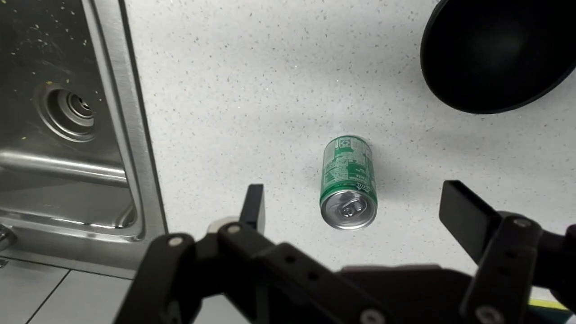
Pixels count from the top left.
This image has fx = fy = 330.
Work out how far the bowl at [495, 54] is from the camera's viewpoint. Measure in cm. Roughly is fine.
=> 31cm.
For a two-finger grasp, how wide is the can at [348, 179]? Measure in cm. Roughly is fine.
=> I'd put it at 5cm.
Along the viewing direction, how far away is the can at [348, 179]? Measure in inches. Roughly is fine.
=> Close to 13in.
